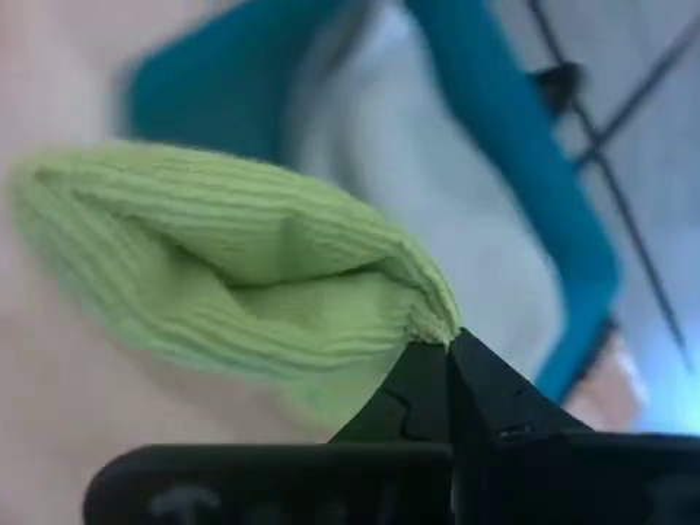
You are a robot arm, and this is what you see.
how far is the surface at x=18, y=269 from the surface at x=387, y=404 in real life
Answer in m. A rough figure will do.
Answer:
0.19 m
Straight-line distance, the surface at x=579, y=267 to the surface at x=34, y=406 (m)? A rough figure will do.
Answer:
0.31 m
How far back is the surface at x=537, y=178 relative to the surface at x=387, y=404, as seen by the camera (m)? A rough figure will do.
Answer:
0.22 m
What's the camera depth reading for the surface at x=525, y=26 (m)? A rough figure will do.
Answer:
1.57 m
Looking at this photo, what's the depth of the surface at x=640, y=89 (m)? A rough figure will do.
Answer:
1.94 m
